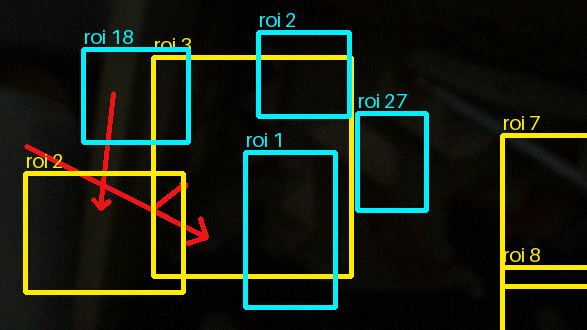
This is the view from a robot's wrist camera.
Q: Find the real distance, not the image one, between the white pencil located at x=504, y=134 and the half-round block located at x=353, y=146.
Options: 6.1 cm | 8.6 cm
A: 8.6 cm
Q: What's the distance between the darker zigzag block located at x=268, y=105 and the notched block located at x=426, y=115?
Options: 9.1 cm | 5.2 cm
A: 9.1 cm
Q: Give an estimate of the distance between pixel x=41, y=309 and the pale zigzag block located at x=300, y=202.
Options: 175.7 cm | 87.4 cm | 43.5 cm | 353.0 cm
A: 43.5 cm
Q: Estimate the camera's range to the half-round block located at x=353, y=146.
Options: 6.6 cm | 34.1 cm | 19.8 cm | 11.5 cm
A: 19.8 cm
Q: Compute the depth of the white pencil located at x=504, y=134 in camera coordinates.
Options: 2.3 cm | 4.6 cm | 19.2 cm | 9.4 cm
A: 19.2 cm
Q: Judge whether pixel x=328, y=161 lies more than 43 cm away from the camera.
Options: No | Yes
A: No
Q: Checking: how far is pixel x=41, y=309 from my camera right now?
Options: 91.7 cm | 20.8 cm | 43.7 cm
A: 43.7 cm
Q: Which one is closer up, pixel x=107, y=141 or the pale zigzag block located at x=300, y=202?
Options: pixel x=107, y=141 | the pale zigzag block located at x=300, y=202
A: pixel x=107, y=141
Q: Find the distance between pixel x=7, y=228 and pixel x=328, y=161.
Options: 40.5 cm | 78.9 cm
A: 40.5 cm
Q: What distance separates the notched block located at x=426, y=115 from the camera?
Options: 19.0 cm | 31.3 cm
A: 19.0 cm
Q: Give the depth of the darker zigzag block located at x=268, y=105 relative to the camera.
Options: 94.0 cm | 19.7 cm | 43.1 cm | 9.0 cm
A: 19.7 cm
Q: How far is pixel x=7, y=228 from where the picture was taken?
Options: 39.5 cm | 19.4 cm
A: 39.5 cm
